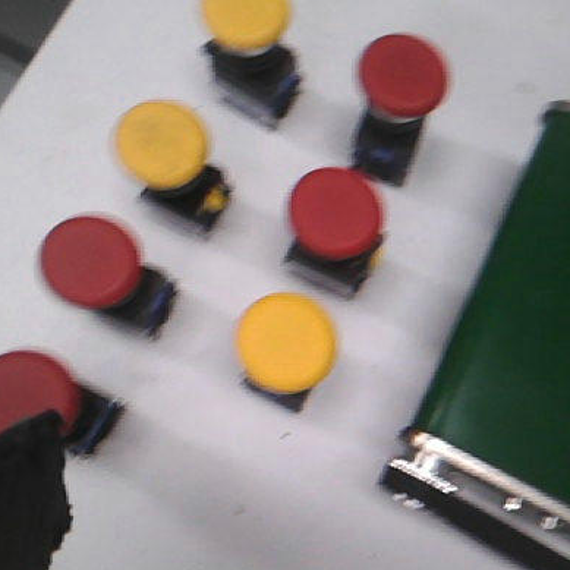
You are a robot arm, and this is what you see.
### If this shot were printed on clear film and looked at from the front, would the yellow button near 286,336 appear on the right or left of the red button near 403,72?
Left

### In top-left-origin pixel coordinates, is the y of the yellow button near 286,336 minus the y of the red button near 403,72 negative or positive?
Positive

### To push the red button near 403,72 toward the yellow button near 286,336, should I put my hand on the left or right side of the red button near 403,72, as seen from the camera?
Right

